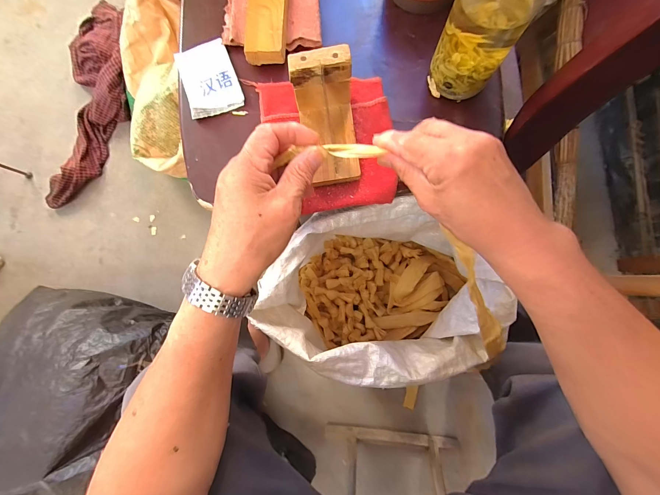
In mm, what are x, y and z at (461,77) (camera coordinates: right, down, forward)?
(141, -182, 308)

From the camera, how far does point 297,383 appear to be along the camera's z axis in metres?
0.73

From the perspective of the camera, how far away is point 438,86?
1.093ft

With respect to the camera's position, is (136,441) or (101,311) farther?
(101,311)

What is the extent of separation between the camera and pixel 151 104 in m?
0.65

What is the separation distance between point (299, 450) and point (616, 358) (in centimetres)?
65.6

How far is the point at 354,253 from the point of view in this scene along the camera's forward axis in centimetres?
55.9

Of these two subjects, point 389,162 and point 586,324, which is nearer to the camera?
point 586,324

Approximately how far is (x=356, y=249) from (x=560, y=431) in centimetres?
37.2

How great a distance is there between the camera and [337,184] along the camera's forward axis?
33.2cm

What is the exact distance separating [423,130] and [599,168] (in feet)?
2.60

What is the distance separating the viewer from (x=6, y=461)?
430 millimetres

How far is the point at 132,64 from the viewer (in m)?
0.74

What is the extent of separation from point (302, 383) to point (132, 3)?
3.187ft

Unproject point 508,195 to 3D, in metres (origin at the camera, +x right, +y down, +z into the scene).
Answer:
(0.127, -0.037, 0.204)

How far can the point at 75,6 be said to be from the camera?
94.9cm

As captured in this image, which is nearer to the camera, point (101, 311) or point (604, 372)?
point (604, 372)

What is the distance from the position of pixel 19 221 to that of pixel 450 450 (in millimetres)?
1341

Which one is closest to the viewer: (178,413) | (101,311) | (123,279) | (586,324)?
(586,324)

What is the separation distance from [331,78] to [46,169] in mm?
1030

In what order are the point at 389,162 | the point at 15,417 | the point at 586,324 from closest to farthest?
1. the point at 586,324
2. the point at 389,162
3. the point at 15,417

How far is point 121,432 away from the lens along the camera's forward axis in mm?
214

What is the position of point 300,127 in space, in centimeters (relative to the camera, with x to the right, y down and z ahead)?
(-2.4, -9.8, 23.5)
